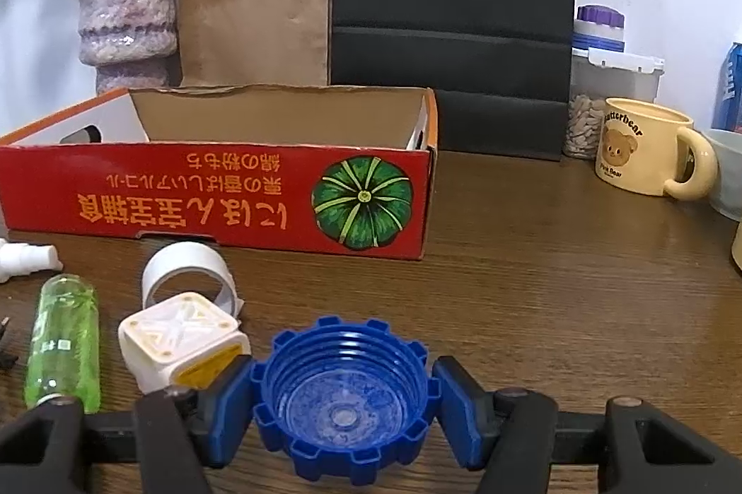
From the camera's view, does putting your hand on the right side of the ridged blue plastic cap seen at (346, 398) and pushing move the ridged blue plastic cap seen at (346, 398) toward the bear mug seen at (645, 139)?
no

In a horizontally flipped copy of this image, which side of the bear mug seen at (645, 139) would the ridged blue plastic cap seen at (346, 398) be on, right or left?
right

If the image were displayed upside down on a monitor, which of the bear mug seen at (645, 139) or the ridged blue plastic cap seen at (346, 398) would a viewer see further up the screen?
the ridged blue plastic cap

